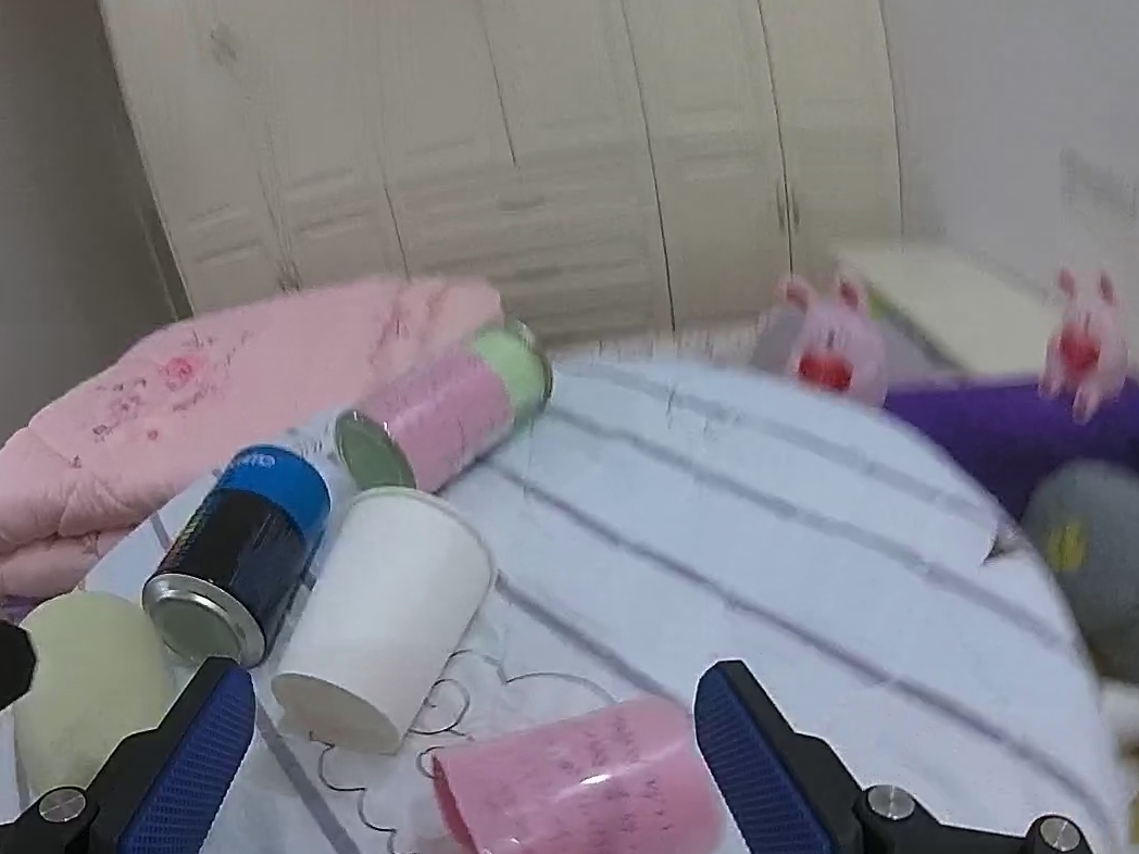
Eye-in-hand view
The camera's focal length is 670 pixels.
Relative to the white paper cup at (408, 575), the striped cloth at (686, 516) is on the right in the image.
Vertical direction of the pink cup at (577, 820) from the striped cloth at (686, 516) in the frame: down
the white paper cup at (408, 575) is the destination; in depth from the camera, the pink cup at (577, 820) goes farther
the depth move for the pink cup at (577, 820) to reach the striped cloth at (686, 516), relative to the camera, is farther
The way the pink cup at (577, 820) must go, vertically in the frame, to land at the white paper cup at (408, 575) is up.
